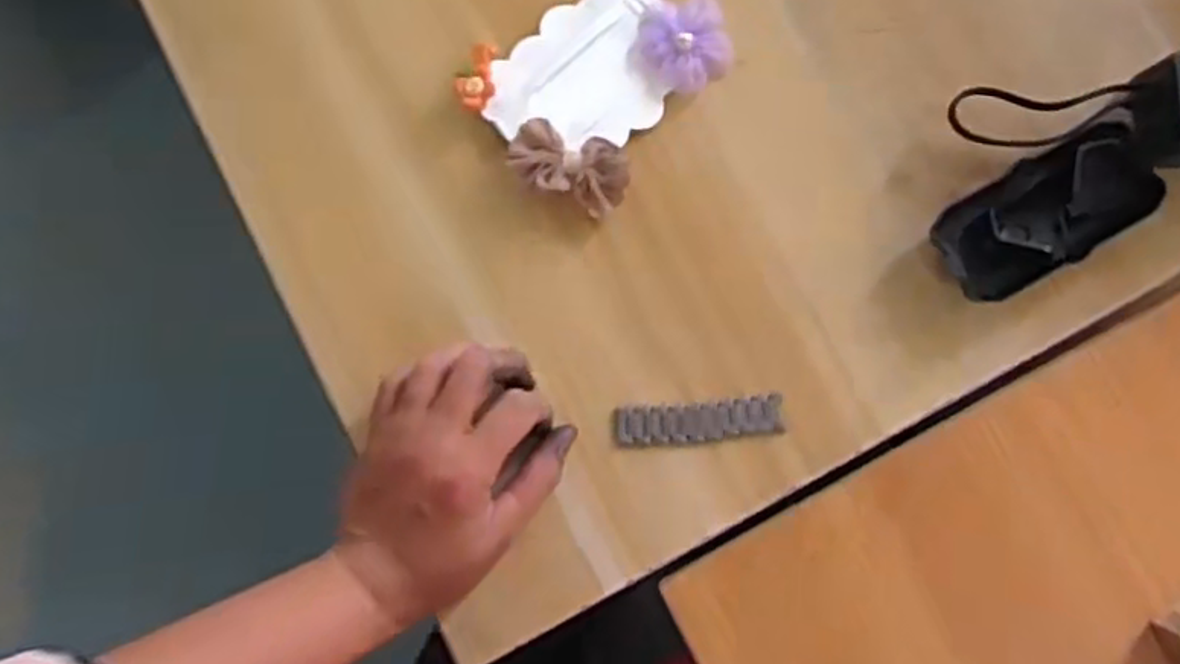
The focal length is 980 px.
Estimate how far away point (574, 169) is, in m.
0.478
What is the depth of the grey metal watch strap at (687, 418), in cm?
48.1
